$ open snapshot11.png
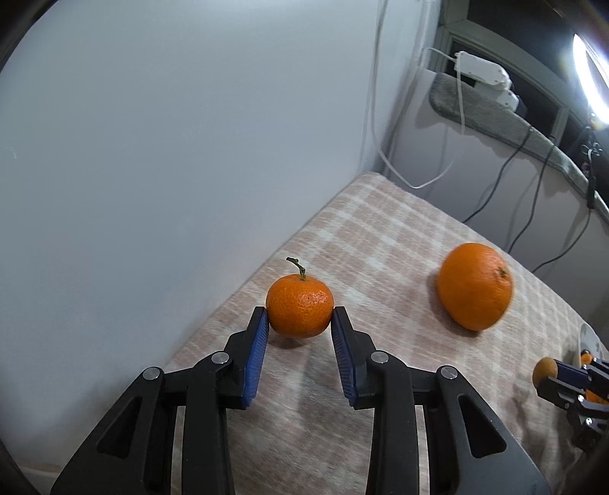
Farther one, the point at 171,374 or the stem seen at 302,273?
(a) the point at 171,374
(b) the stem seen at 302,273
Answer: (b)
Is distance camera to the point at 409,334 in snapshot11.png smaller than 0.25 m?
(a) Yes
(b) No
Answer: (a)
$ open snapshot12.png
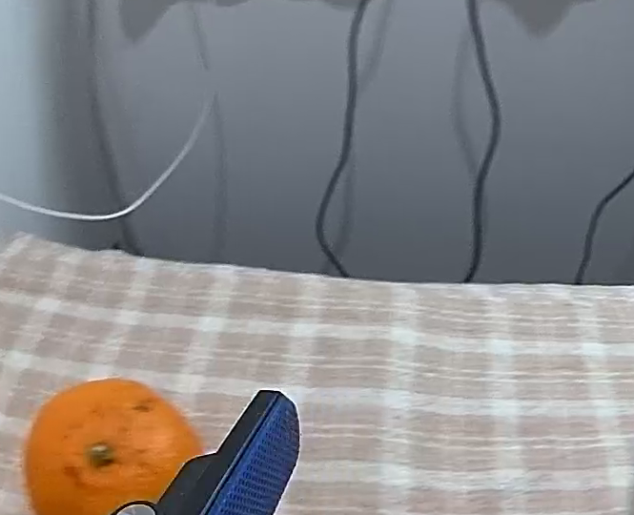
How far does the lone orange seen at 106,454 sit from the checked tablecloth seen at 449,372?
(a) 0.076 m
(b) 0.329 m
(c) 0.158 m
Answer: (c)
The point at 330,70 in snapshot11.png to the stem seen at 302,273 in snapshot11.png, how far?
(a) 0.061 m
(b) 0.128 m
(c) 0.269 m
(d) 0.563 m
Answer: (b)
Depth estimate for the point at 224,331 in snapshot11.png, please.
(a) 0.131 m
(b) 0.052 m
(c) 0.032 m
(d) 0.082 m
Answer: (a)
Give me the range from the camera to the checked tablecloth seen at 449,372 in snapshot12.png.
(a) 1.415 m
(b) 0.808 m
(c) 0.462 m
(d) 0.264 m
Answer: (d)
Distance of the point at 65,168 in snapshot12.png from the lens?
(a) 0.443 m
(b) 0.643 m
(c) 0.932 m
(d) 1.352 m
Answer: (a)
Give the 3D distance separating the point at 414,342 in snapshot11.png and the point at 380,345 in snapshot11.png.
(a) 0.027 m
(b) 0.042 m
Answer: (a)
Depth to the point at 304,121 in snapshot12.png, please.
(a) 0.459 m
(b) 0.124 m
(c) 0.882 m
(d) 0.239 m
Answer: (a)
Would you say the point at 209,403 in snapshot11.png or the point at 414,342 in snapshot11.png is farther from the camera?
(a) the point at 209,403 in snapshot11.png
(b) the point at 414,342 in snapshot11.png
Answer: (b)
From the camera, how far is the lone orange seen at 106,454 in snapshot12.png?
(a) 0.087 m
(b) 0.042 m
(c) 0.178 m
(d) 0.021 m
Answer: (c)
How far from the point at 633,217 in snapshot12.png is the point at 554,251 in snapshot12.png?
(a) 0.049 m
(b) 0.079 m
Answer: (b)
